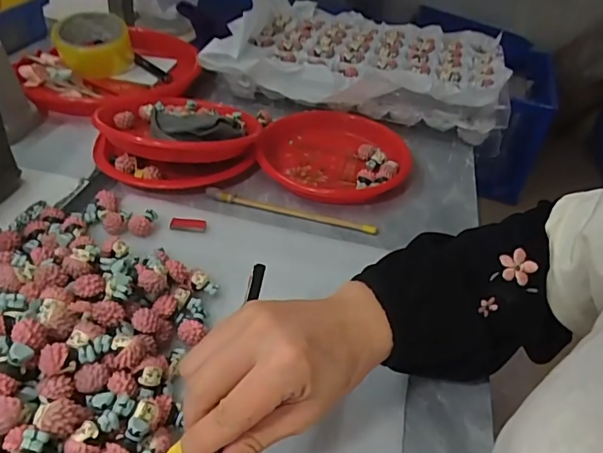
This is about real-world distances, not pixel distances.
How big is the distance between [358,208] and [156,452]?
0.311m

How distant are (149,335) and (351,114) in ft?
1.367

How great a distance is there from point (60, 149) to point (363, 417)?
0.463 metres

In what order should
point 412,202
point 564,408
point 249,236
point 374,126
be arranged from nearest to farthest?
point 564,408 < point 249,236 < point 412,202 < point 374,126

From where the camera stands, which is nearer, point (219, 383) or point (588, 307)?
point (219, 383)

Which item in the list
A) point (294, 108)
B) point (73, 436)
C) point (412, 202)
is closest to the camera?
point (73, 436)

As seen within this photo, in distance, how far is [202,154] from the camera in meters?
0.498

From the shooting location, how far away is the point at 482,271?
1.039 ft

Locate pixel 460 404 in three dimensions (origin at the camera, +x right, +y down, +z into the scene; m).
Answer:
(0.118, 0.132, 0.355)

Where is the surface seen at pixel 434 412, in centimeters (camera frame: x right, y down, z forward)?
(9.7, 13.5, 34.9)

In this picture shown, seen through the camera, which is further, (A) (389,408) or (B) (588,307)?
(A) (389,408)

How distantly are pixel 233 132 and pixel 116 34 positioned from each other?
351mm

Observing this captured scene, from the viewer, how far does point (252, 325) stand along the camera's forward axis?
243 millimetres

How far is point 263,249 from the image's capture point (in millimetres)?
467

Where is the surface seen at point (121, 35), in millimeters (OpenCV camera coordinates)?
(-270, -288, 753)

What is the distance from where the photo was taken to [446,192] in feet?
1.868

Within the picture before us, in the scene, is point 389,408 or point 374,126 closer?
point 389,408

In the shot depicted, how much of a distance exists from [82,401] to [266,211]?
25.8cm

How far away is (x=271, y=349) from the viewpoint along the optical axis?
0.229m

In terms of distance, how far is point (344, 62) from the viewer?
69.0 cm

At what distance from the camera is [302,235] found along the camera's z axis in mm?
482

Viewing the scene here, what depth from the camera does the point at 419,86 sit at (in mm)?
595

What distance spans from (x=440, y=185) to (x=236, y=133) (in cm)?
24.9
